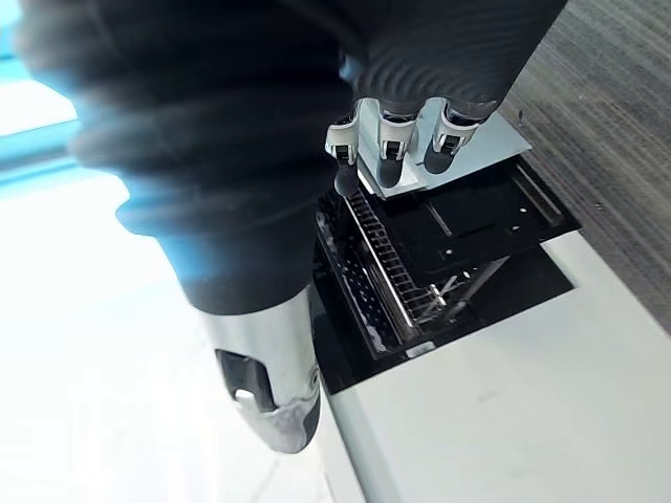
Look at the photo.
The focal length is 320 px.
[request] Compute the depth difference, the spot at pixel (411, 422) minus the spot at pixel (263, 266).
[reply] Just about 54.1 cm.
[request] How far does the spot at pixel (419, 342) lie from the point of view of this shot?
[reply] The camera is 68.6 cm from the spot at pixel (419, 342).
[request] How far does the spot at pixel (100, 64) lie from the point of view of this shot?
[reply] Estimated at 4.6 cm.
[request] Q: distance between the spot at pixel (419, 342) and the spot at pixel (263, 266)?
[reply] I get 68.1 cm.
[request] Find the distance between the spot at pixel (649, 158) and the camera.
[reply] I'd say 61.7 cm.
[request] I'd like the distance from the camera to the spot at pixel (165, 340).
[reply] Maybe 74.8 cm.
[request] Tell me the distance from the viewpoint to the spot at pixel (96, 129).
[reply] Close to 5.1 cm.
